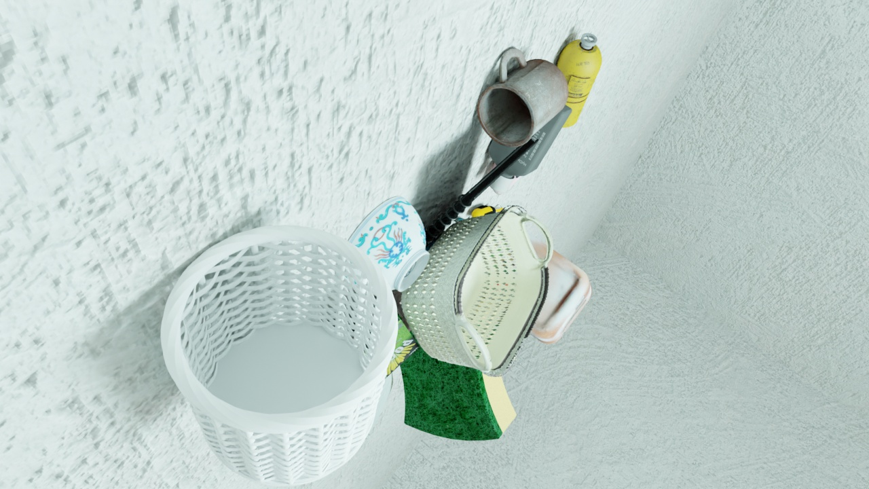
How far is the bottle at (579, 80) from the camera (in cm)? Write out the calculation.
Opposite edges: (596, 44), (563, 126)
Physical size across the view ≈ 14.9 cm
Apparent size = sqrt((596 - 563)^2 + (126 - 44)^2) = 88 px
Focal length ≈ 620 px
Depth = focal length * physical size / apparent size = 620 * 14.9 / 88 = 105.0 cm
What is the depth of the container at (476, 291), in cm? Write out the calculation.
Opposite edges: (528, 215), (435, 359)
Physical size across the view ≈ 25.2 cm
Apparent size = sqrt((528 - 435)^2 + (359 - 215)^2) = 171 px
Depth = focal length * physical size / apparent size = 620 * 25.2 / 171 = 91.4 cm
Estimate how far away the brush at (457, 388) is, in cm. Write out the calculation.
Opposite edges: (390, 363), (507, 428)
Physical size across the view ≈ 23.6 cm
Apparent size = sqrt((507 - 390)^2 + (428 - 363)^2) = 134 px
Depth = focal length * physical size / apparent size = 620 * 23.6 / 134 = 109.2 cm
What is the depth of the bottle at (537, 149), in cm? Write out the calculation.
Opposite edges: (492, 162), (571, 111)
Physical size across the view ≈ 15.2 cm
Apparent size = sqrt((571 - 492)^2 + (162 - 111)^2) = 94 px
Depth = focal length * physical size / apparent size = 620 * 15.2 / 94 = 100.3 cm
